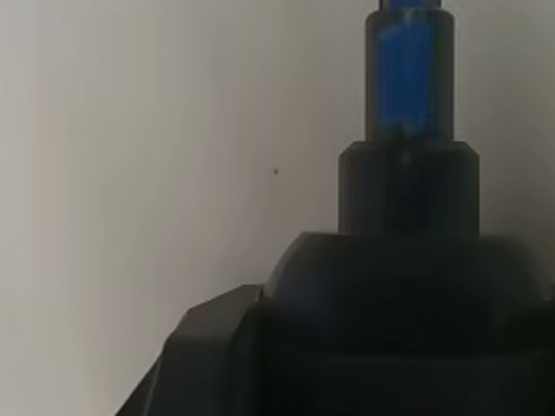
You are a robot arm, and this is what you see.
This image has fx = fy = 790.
For my depth test, please say which of point (92, 247) and point (508, 309) is the farther object. Answer in JSON. Answer: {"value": "point (92, 247)"}
Camera-to-point (398, 56) range in centimetres? Answer in JSON. Answer: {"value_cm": 8.7}
Estimate, in the real 3D scene, the distance from point (396, 176) to point (293, 162). Report lengths in centimetres. Answer in JSON. Answer: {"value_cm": 3.1}
